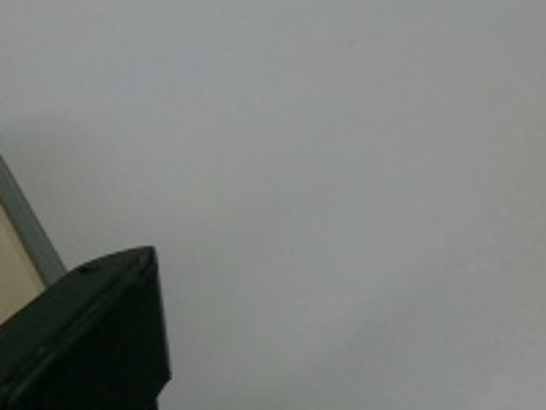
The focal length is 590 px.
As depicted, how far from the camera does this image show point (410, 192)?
0.838ft

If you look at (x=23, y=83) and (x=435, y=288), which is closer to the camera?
(x=435, y=288)

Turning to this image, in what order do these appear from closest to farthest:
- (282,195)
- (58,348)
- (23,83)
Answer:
(58,348) < (282,195) < (23,83)

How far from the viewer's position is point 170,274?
23.5 centimetres

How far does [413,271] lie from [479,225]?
3.9cm

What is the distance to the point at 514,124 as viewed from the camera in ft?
0.92

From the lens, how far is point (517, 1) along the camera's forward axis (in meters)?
0.35

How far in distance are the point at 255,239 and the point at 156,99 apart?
10.1cm

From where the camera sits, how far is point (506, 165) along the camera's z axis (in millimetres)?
263

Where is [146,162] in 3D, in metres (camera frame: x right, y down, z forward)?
(-0.054, -0.018, 0.276)

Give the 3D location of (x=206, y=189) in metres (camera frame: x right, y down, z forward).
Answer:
(-0.027, -0.006, 0.263)

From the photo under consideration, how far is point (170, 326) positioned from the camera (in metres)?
0.22

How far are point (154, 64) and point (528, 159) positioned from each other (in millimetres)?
195

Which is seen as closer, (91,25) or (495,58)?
(495,58)

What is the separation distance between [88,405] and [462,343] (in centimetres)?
16.2

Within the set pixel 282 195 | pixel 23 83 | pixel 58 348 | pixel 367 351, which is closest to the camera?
pixel 58 348

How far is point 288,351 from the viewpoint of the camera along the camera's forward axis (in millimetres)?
210

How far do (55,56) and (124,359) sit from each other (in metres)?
0.28

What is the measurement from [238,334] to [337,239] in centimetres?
5.6

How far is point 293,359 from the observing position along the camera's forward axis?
207 mm

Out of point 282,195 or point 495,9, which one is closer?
point 282,195

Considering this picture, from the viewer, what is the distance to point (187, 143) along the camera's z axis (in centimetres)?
28.3

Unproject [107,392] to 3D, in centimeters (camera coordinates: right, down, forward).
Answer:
(-2.0, 2.4, 7.8)
